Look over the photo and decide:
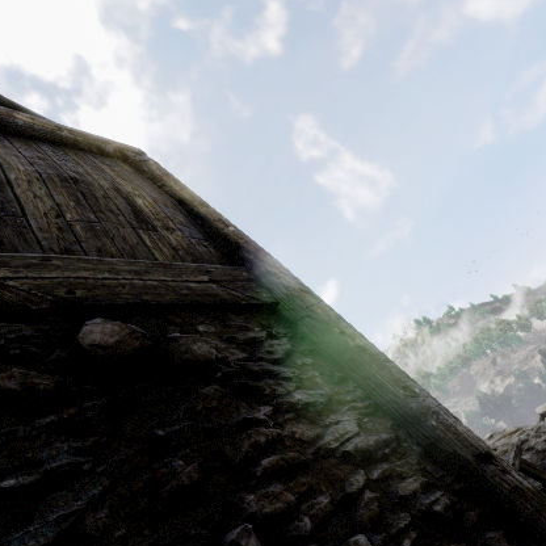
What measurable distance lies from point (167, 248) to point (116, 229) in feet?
1.26

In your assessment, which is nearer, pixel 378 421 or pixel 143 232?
pixel 378 421

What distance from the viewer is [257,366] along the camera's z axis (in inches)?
93.4

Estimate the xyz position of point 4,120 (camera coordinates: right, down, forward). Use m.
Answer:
(-2.36, -1.34, 3.35)

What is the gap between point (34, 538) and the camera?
120 centimetres

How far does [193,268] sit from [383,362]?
4.48 feet

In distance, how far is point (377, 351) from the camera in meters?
2.96

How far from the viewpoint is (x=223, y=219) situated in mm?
3734

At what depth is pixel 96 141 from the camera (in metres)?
4.04

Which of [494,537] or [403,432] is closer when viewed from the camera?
[494,537]

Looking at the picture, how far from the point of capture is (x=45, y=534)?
1225mm

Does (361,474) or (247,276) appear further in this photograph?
(247,276)

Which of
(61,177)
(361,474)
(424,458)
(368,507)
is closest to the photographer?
(368,507)

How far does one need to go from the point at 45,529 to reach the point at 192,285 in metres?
1.55

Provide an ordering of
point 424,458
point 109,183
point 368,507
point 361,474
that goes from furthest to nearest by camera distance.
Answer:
point 109,183
point 424,458
point 361,474
point 368,507

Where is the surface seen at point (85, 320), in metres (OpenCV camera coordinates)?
(-0.89, 0.23, 1.97)

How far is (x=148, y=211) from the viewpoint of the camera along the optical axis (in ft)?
10.8

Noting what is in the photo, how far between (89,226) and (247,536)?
2.00m

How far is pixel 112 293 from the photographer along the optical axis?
216 centimetres

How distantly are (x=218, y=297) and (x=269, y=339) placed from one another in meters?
0.41

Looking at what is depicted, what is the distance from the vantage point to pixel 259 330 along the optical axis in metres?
2.72

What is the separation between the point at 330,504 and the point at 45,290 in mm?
1526

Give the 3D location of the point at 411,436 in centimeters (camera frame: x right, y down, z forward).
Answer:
(74, 87, 252)
